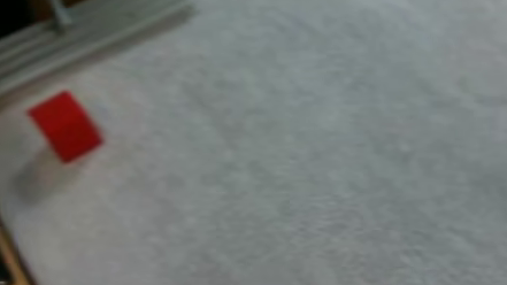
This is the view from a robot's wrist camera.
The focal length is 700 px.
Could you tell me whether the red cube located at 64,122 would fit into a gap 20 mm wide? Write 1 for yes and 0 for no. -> 0
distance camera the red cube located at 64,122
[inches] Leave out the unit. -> 23.3
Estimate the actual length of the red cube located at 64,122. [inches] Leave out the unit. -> 2.1
